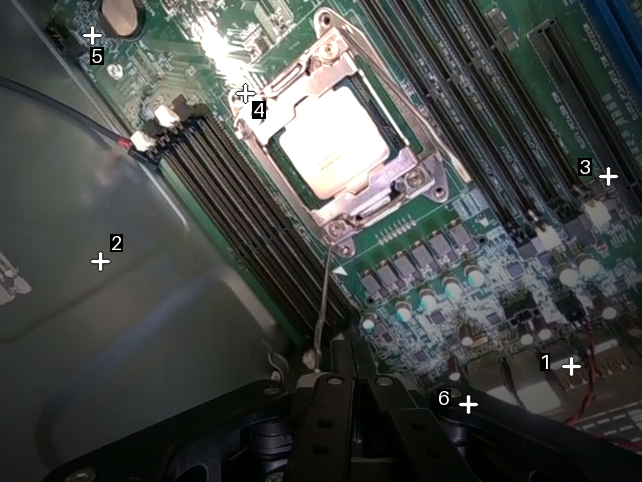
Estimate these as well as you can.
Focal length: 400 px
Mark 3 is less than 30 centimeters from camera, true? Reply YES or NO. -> YES
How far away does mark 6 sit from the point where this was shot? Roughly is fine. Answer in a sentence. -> Its depth is about 10 centimeters.
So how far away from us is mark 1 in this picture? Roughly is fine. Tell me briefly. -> Estimated at 19 centimeters.
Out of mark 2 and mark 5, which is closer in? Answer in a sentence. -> I'd say mark 2.
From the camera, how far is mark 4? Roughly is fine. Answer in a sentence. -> I'd say 20 centimeters.
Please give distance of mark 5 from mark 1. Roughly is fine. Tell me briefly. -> Estimated: 30 centimeters.
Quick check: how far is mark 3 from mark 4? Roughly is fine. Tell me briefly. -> About 17 centimeters, straight-line.
